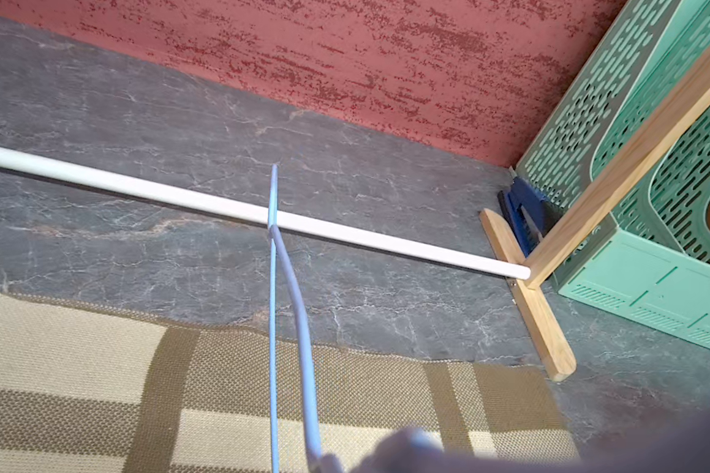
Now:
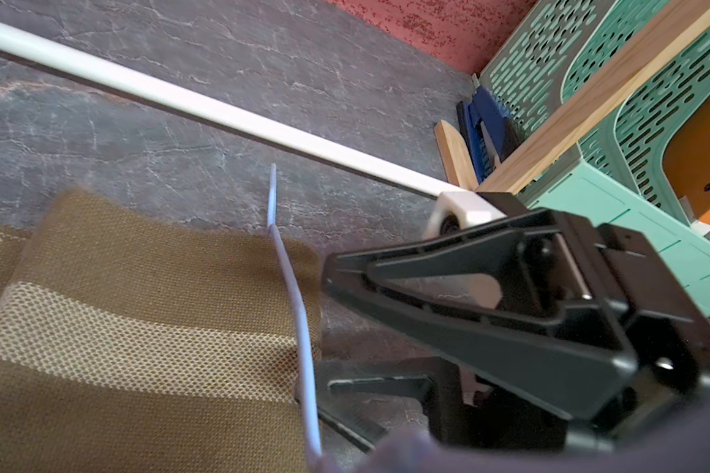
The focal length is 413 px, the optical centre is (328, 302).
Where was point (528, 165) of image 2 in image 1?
[568, 237]
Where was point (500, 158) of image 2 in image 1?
[542, 234]
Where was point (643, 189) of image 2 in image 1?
[692, 247]
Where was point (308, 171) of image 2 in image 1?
[375, 261]
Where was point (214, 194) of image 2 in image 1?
[305, 286]
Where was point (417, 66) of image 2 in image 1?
[458, 167]
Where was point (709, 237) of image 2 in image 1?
out of view
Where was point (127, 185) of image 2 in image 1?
[243, 284]
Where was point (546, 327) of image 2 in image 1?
moved
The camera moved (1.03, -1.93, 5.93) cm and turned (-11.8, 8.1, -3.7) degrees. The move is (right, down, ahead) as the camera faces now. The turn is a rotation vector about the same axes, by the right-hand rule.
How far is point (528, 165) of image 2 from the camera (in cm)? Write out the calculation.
Match in image 1: (568, 237)
Lens distortion: small, but non-square pixels can throw off triangulation
Estimated depth ≈ 34.0 cm
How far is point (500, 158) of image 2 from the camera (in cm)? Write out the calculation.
Match in image 1: (542, 234)
Lens distortion: small, but non-square pixels can throw off triangulation
Estimated depth ≈ 41.7 cm
